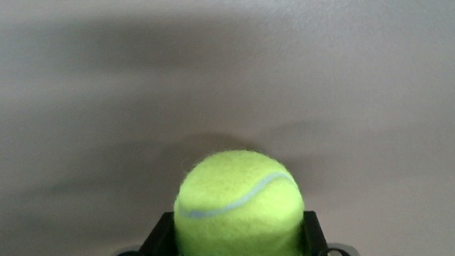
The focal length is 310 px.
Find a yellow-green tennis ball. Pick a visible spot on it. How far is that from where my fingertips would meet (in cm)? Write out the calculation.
Where the fingertips would meet: pixel (239, 225), depth: about 16.4 cm
Yellow-green tennis ball: pixel (239, 207), depth: about 12.9 cm
Ahead = object depth - fingertip depth = 12.9 - 16.4 = -3.5 cm
Right of the fingertips: about 0.2 cm
Down from the fingertips: about -2.0 cm
Distance = sqrt(ahead^2 + right^2 + down^2) = sqrt((-3.5)^2 + 0.2^2 + (-2.0)^2) = 4.0 cm
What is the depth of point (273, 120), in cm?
19.7
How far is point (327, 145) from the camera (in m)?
0.21
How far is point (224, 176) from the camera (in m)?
0.14
